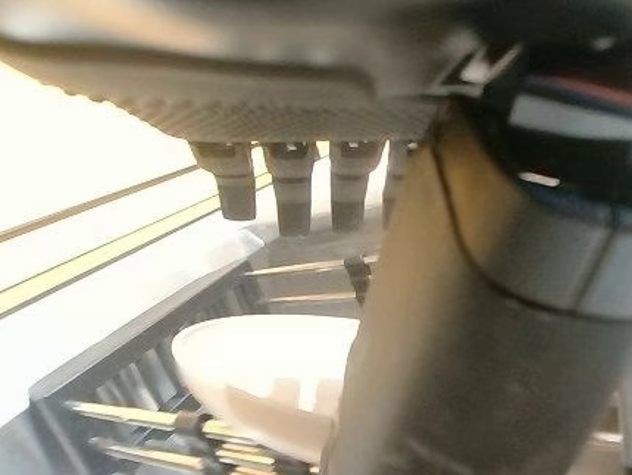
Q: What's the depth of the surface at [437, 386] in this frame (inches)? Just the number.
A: 2.5
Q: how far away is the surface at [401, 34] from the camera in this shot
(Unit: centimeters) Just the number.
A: 5.3
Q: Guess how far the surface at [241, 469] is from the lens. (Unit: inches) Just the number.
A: 8.5
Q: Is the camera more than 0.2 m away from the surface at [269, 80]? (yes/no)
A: No.
